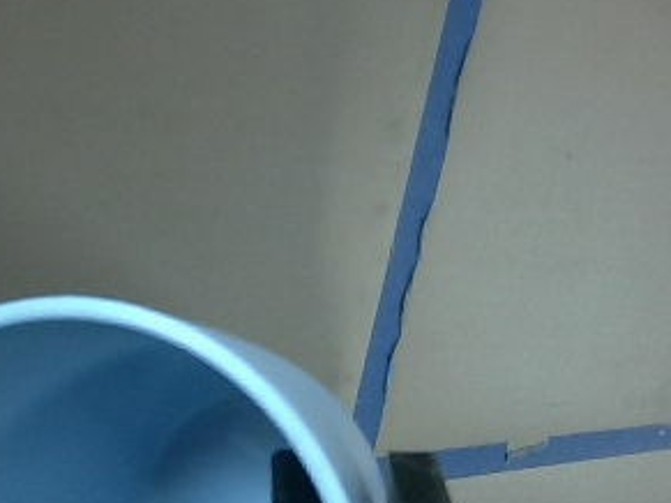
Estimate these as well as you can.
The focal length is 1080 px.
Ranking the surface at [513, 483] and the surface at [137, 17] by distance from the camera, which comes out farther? surface at [513, 483]
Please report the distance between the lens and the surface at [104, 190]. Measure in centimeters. 21.2
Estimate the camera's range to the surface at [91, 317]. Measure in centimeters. 16.1
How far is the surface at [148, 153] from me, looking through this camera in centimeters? 21.5
